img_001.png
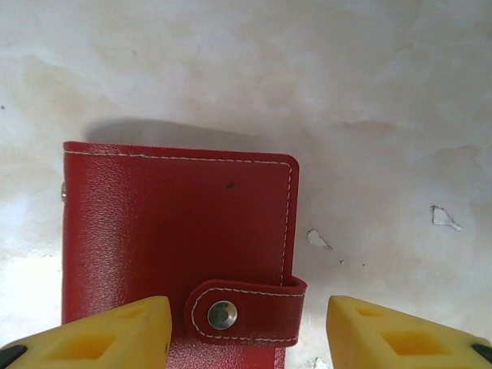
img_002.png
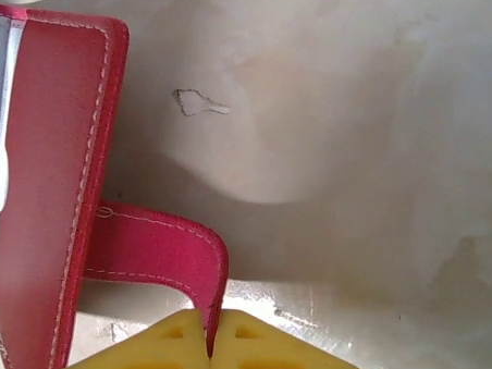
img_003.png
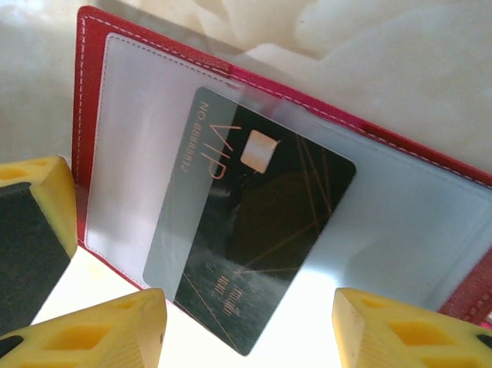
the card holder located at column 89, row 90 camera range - 114 millimetres
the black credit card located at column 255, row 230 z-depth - 101 millimetres
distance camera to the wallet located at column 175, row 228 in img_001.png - 99 millimetres
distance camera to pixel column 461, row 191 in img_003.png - 80 millimetres
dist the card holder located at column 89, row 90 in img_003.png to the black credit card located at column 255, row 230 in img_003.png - 80 millimetres
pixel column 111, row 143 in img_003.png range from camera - 117 millimetres
